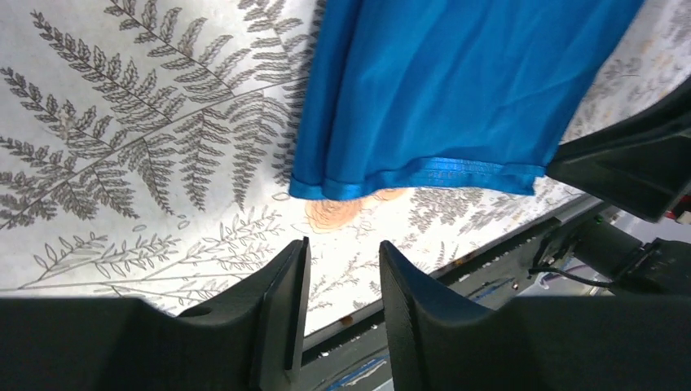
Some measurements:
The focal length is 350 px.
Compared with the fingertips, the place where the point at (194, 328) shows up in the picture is lower.
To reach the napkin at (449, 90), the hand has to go right.
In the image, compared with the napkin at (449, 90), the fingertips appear lower.
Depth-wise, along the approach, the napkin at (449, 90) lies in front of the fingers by 85 millimetres.
